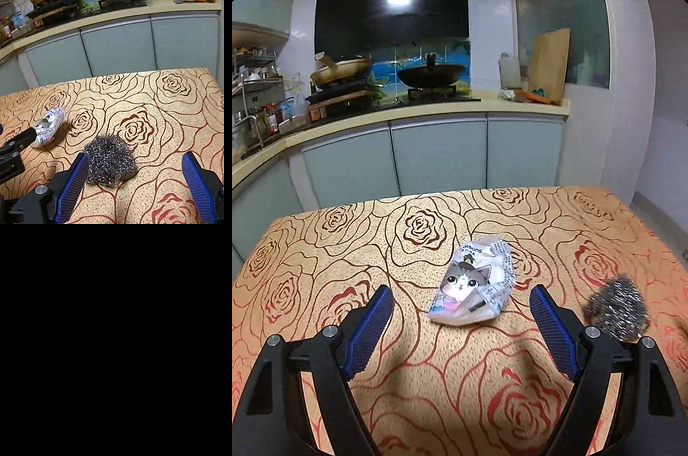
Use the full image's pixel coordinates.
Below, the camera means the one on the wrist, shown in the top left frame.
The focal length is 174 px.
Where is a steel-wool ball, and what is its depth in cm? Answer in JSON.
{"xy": [109, 162], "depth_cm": 18.0}
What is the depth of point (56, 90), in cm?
39.9
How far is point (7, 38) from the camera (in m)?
0.933
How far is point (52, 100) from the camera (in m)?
0.368
